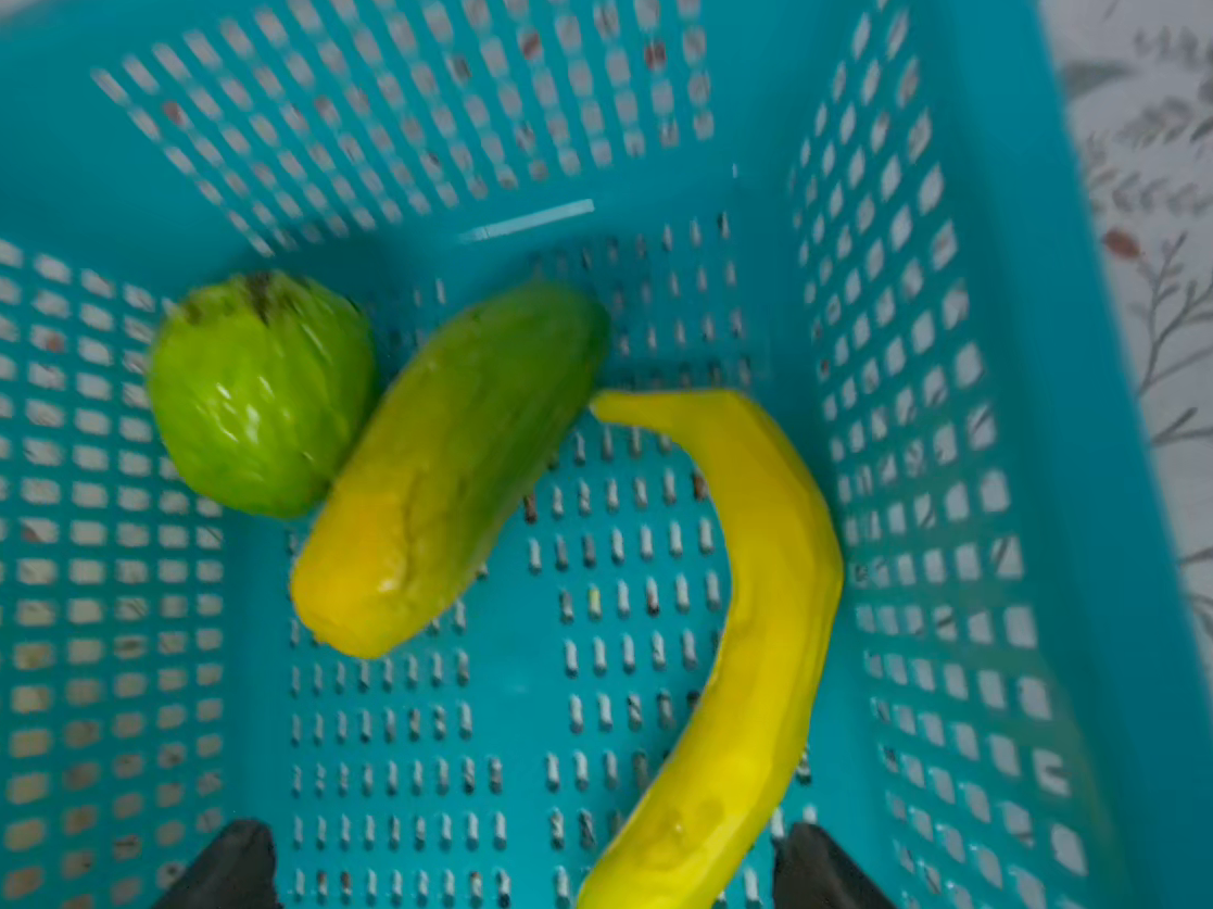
Query: From the camera's view, is it untrue that the round green fruit at pixel (262, 356) is not to the left of the long green-yellow fruit at pixel (710, 800)?
Result: Yes
Query: Along the image's horizontal, which way should someone push the long green-yellow fruit at pixel (710, 800) to move it toward the round green fruit at pixel (262, 356), right or left?
Result: Left
